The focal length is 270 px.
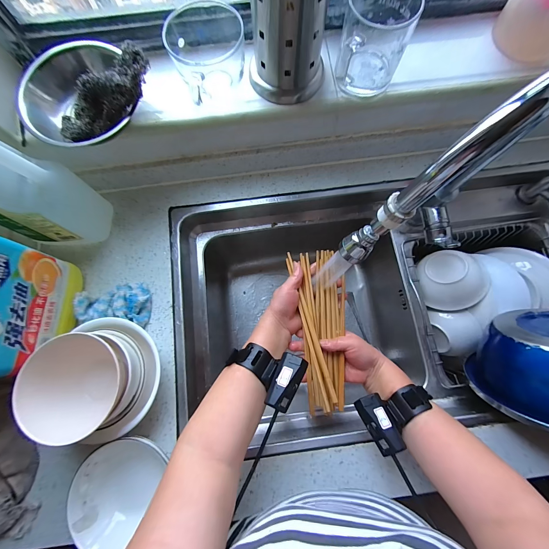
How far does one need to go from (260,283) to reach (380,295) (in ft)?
0.993

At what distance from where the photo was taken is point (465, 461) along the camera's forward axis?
29.6cm

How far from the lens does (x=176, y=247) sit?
49.6cm

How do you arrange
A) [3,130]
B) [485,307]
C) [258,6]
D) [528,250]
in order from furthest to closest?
[528,250] > [485,307] > [3,130] > [258,6]

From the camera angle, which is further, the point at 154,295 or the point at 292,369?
the point at 154,295

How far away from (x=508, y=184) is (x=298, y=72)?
1.590 feet

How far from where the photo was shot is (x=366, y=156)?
51.9 cm

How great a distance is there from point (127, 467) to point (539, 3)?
893mm

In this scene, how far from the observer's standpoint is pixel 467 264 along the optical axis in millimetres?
508

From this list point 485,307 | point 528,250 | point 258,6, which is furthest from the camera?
point 528,250

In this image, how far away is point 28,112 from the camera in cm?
37.3

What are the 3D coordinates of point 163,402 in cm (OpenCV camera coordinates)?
(-17.8, 20.5, 42.8)

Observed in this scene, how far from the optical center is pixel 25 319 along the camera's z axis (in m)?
0.366

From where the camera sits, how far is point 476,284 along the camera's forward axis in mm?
499

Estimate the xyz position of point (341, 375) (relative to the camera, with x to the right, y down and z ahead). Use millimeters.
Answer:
(101, 152, 402)

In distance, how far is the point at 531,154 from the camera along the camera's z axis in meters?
0.507

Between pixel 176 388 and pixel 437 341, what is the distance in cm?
50.1

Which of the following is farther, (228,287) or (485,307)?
(228,287)

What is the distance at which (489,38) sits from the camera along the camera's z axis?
43.9 centimetres

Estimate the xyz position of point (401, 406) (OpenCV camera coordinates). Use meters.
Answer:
(0.170, 0.176, 0.358)

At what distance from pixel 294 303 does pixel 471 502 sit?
29.5cm

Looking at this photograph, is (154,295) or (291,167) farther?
(291,167)

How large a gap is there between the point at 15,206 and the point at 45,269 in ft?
0.305
